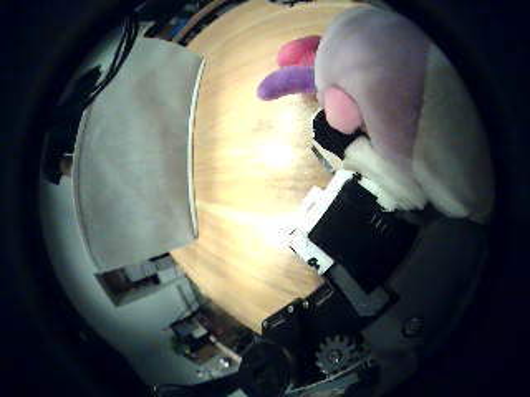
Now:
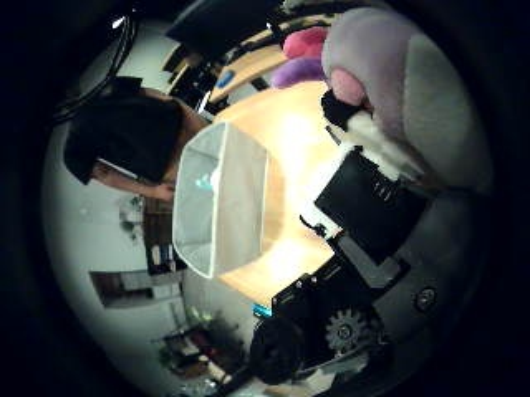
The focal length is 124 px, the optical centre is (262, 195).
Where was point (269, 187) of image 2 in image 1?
[198, 103]
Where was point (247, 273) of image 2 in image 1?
[195, 263]
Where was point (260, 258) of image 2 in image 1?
[200, 241]
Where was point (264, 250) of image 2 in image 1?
[200, 225]
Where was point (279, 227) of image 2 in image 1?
[211, 173]
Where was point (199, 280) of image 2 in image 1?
hidden
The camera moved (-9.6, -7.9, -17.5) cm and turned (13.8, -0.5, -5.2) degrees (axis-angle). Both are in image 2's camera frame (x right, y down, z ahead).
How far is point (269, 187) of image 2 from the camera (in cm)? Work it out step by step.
Same point in image 1: (198, 103)
Lens distortion: too large to triangulate
Estimated depth ~ 33.9 cm
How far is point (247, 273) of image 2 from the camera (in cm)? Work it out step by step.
Same point in image 1: (195, 263)
Lens distortion: too large to triangulate
Estimated depth ~ 34.3 cm
